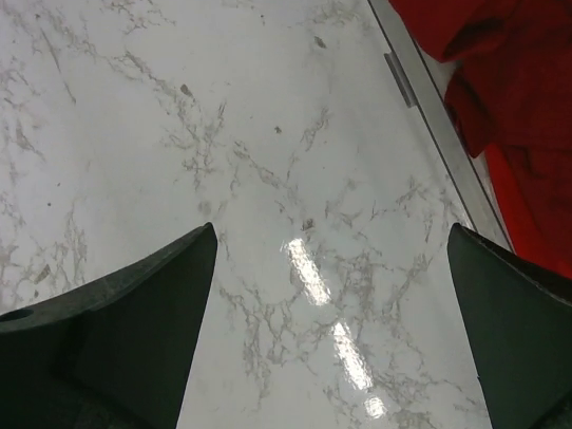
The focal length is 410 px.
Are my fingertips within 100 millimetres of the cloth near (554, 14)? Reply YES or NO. NO
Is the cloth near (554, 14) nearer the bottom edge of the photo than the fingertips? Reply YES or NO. NO
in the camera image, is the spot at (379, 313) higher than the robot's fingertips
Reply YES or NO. NO
